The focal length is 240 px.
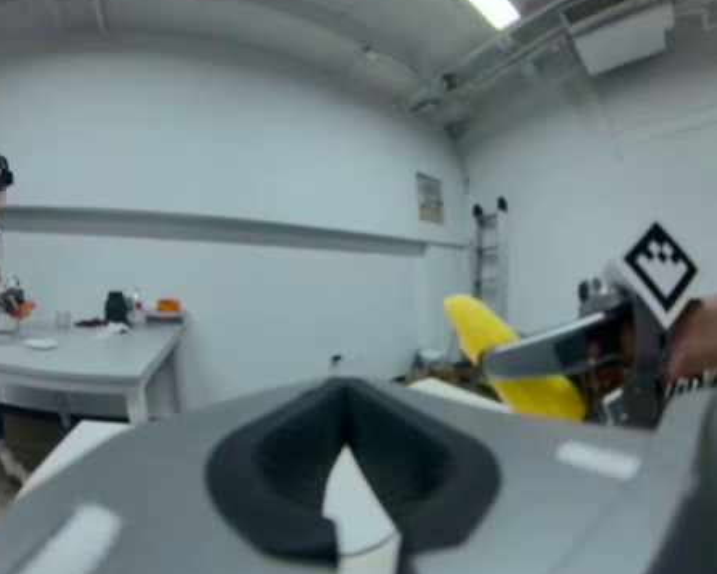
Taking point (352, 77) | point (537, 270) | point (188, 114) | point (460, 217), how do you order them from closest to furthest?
point (188, 114) → point (352, 77) → point (537, 270) → point (460, 217)

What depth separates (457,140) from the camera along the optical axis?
2.807 m

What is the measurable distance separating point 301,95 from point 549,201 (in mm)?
2561

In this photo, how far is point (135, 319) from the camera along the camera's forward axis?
1.102m

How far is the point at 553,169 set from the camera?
189.7 cm

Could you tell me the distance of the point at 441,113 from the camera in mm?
2430

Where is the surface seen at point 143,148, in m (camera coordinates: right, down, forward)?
(-1.403, -0.872, 1.088)

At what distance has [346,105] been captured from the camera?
74.58 inches

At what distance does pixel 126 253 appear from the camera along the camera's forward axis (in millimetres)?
1169

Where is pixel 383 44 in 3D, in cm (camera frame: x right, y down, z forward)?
(26.8, -221.5, 159.3)

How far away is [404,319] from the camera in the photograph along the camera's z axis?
2422 mm

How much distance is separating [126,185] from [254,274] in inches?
41.78

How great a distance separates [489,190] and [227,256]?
2.847m

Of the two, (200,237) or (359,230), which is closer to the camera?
(200,237)

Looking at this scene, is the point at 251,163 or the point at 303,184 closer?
the point at 251,163

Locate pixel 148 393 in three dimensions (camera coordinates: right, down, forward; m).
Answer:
(-1.357, 0.744, 1.236)

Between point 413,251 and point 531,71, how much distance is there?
2.395m

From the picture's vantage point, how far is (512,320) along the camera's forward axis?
2.456m

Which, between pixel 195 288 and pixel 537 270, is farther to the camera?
pixel 537 270

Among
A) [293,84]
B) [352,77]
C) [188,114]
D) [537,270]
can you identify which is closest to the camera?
[188,114]

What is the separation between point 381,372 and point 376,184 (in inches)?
69.76

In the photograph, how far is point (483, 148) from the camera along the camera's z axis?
100.15 inches

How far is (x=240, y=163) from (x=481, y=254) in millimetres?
2669
